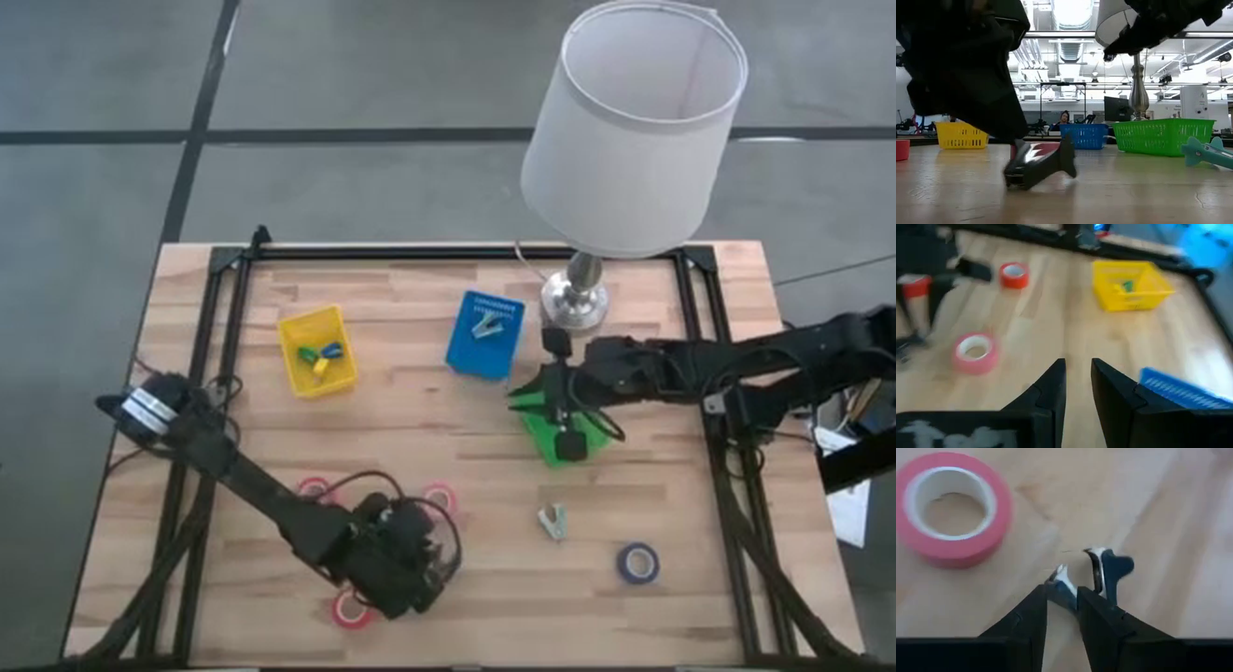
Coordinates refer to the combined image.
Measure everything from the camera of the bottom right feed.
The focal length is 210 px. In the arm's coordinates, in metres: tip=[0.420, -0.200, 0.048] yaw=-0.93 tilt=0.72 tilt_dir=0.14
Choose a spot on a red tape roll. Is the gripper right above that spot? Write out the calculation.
Red tape roll: pixel (949, 506)
Spot straight below the gripper: (1041, 598)
Error right in the image: about -0.061 m
Error up in the image: about 0.057 m
Image right, in the arm's axes = (cos(yaw), sin(yaw)) = (cos(-0.93), sin(-0.93)) = (0.598, -0.802)
Image up, in the arm's axes = (-sin(yaw), cos(yaw)) = (0.802, 0.598)
Move = error right * image right + error up * image up = -0.061 * (0.598, -0.802) + 0.057 * (0.802, 0.598) = (0.009, 0.083) m
Target = tip + move = (0.420, -0.200) + (0.009, 0.083) = (0.429, -0.117) m
Length of the move = sqrt(0.009^2 + 0.083^2) = 0.083 m
Lined up (within 0.02 m)? 0.083 >= 0.02, so no
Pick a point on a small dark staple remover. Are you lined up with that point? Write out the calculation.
Small dark staple remover: pixel (1096, 571)
Spot straight below the gripper: (1041, 598)
Error right in the image: about 0.031 m
Error up in the image: about 0.017 m
Image right, in the arm's axes = (cos(yaw), sin(yaw)) = (cos(-0.93), sin(-0.93)) = (0.598, -0.802)
Image up, in the arm's axes = (-sin(yaw), cos(yaw)) = (0.802, 0.598)
Move = error right * image right + error up * image up = 0.031 * (0.598, -0.802) + 0.017 * (0.802, 0.598) = (0.032, -0.015) m
Target = tip + move = (0.420, -0.200) + (0.032, -0.015) = (0.452, -0.215) m
Length of the move = sqrt(0.032^2 + (-0.015)^2) = 0.035 m
Lined up (within 0.02 m)? 0.035 >= 0.02, so no
